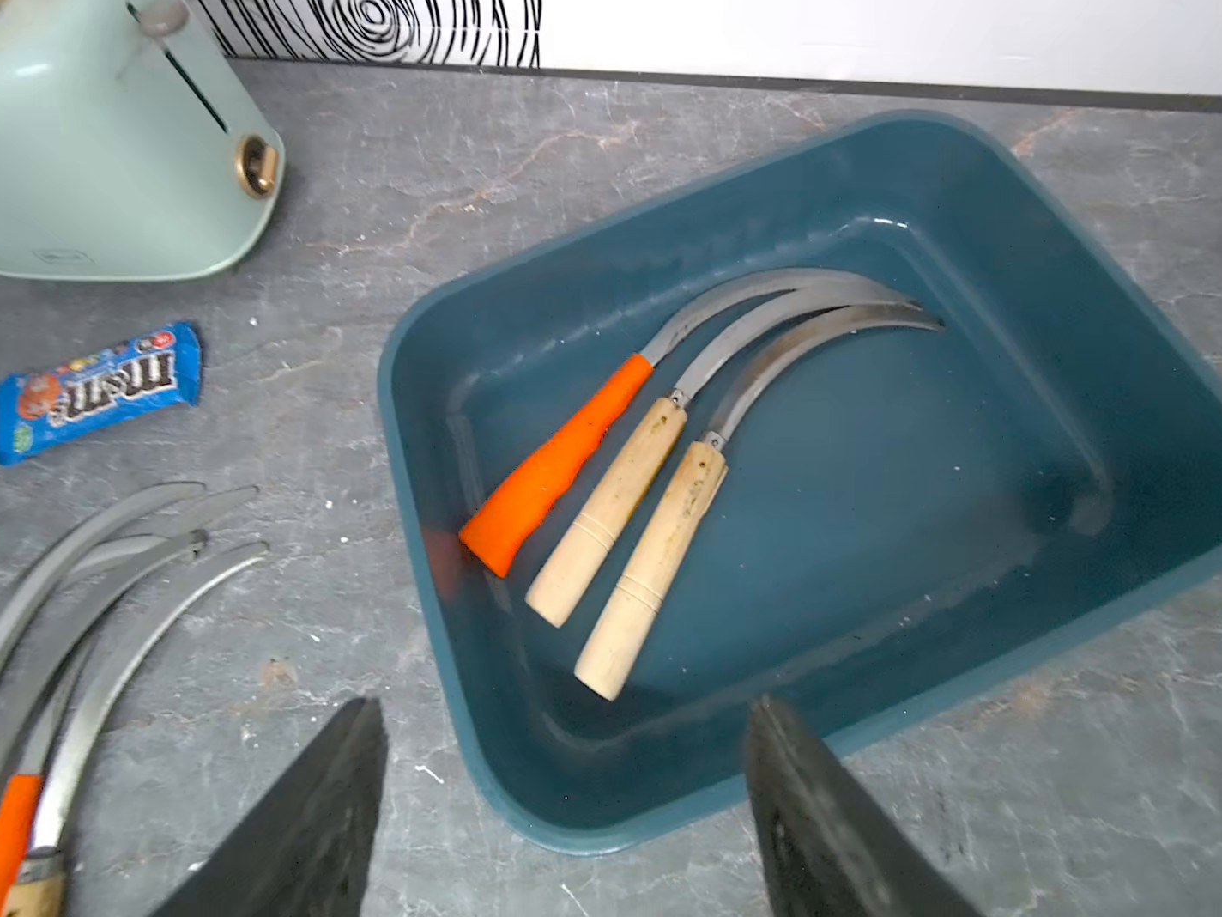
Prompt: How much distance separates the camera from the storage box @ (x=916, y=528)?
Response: Depth: 29.9 cm.

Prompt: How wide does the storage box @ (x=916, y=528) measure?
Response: I'd estimate 35.0 cm.

